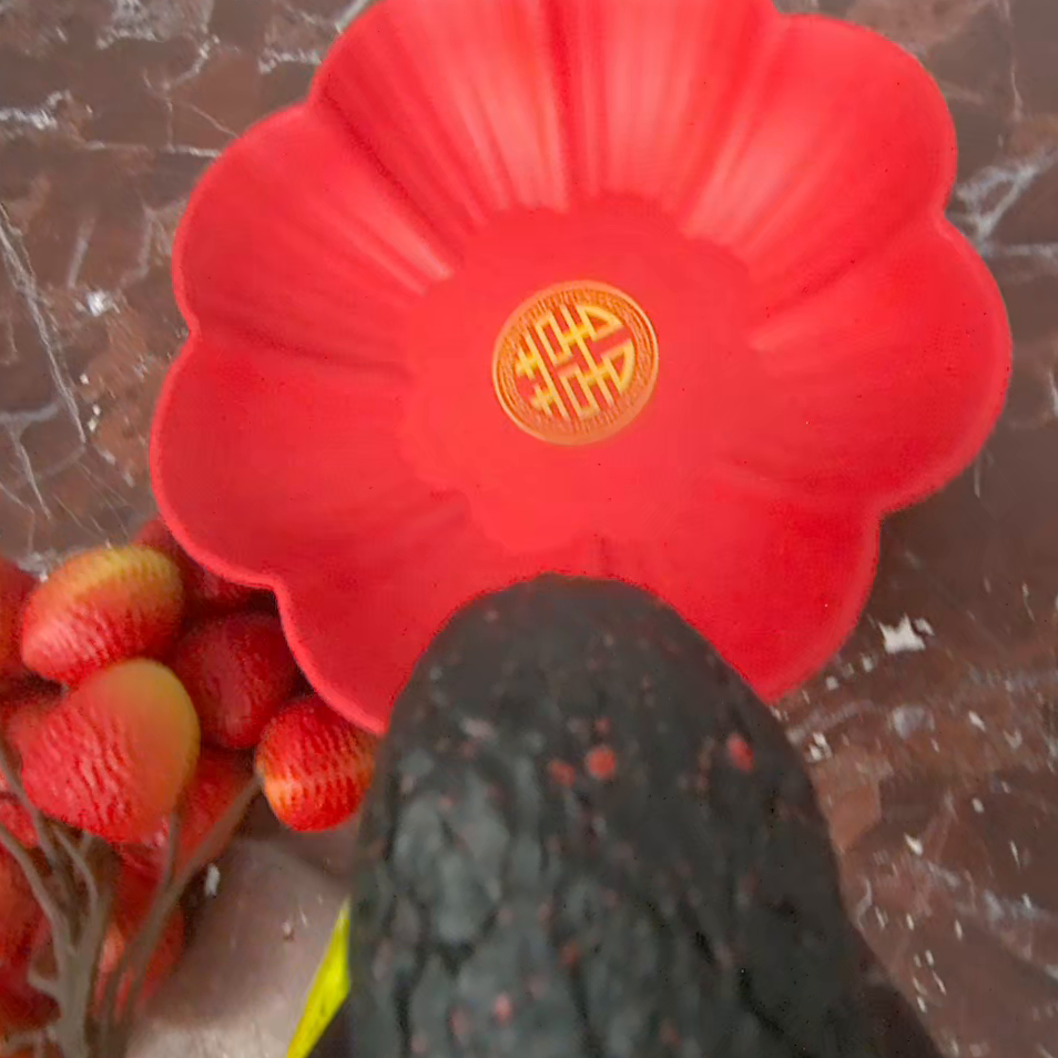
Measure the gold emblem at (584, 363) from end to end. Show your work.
Physical span ~ 6.0 cm
Opposite edges: (492, 363), (658, 363)
Span in the image = 658 - 492 = 166 px
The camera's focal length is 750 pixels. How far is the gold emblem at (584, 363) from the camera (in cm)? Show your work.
Distance = focal length * physical span / span in the image = 750 * 6.0 / 166 = 27.1 cm
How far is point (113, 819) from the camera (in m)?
0.180
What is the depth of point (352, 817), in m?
0.233
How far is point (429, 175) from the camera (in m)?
0.282
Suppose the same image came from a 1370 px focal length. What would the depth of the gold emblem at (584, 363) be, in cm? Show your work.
Distance = focal length * physical span / span in the image = 1370 * 6.0 / 166 = 49.5 cm
